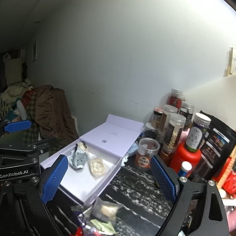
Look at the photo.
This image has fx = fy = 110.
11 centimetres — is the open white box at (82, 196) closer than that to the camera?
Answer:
nope
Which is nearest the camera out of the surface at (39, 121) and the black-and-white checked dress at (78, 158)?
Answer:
the black-and-white checked dress at (78, 158)
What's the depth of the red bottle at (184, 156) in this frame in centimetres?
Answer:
approx. 29.6 centimetres
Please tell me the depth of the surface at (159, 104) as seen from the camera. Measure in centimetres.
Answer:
approx. 54.5 centimetres
